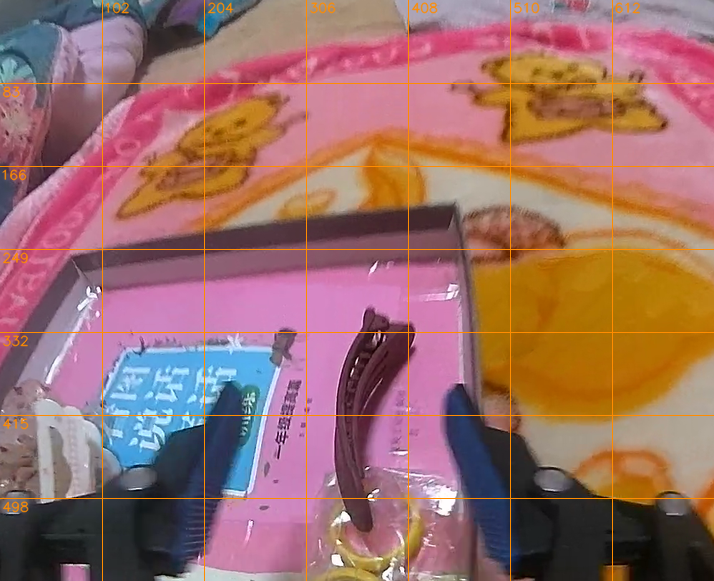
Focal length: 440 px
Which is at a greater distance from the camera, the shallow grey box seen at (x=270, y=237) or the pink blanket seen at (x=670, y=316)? The shallow grey box.
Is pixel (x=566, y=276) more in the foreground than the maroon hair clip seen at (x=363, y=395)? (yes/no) No.
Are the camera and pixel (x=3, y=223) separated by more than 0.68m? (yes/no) No.
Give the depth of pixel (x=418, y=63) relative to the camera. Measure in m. 0.473m.
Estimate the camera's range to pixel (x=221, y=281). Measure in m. 0.290m.
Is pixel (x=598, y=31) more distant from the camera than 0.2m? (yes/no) Yes.
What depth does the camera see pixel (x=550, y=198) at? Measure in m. 0.273m.
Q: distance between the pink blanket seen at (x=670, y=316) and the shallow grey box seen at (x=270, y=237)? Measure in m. 0.239m.
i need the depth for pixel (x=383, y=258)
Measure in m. 0.261m.
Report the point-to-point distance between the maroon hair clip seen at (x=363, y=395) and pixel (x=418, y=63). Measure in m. 0.432m.
